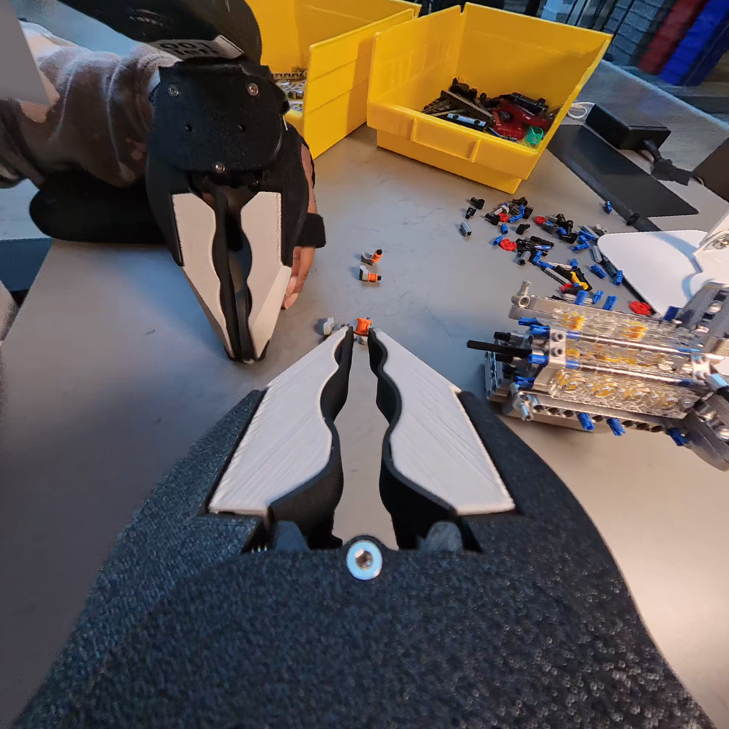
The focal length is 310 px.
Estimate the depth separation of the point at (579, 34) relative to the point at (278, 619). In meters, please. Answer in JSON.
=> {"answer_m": 0.376}
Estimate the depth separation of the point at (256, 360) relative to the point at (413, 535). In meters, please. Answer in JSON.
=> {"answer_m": 0.044}
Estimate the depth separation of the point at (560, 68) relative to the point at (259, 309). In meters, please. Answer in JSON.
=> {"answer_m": 0.260}
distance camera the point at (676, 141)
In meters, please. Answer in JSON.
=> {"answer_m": 2.443}
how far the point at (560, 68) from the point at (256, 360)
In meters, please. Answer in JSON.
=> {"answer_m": 0.614}
